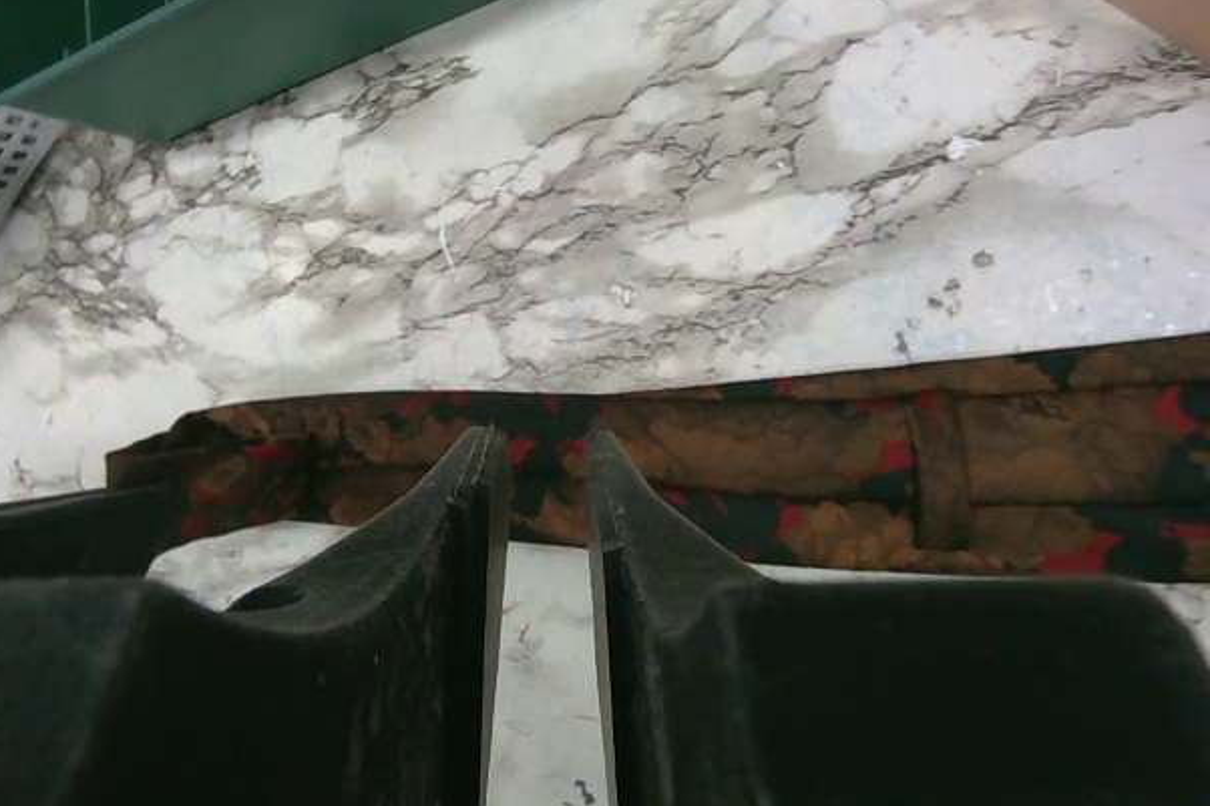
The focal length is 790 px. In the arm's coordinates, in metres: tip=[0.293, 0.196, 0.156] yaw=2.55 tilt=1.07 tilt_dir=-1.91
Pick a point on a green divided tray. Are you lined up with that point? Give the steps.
Green divided tray: pixel (91, 23)
Going straight down, the gripper lands at: (717, 453)
Error right in the picture ≈ -0.241 m
Error up in the picture ≈ 0.185 m
Picture right, in the arm's axes = (cos(yaw), sin(yaw)) = (cos(2.55), sin(2.55)) = (-0.830, 0.558)
Picture up, in the arm's axes = (-sin(yaw), cos(yaw)) = (-0.558, -0.830)
Move = error right · picture right + error up · picture up = -0.241 · (-0.830, 0.558) + 0.185 · (-0.558, -0.830) = (0.097, -0.288) m
Target = tip + move = (0.293, 0.196) + (0.097, -0.288) = (0.390, -0.092) m
Length of the move = √(0.097² + (-0.288)²) = 0.304 m
Lined up (within 0.02 m)? 0.304 ≥ 0.02, so no
